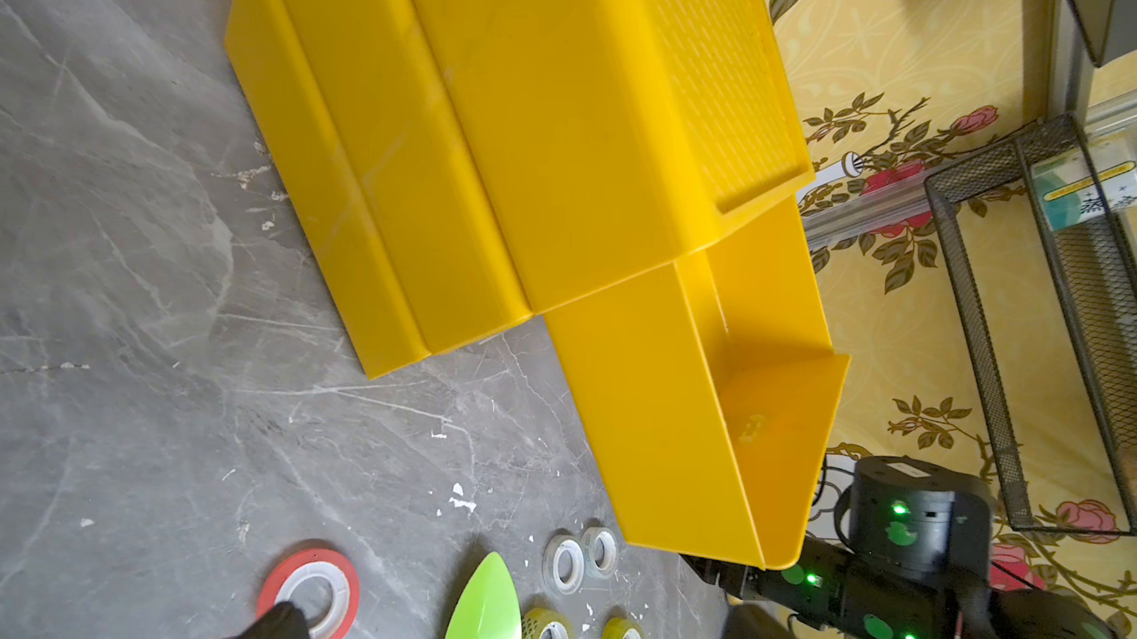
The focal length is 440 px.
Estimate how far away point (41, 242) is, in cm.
19.6
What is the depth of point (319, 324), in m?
0.27
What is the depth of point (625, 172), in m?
0.13
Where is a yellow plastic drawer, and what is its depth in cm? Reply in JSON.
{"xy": [705, 369], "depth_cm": 14.1}
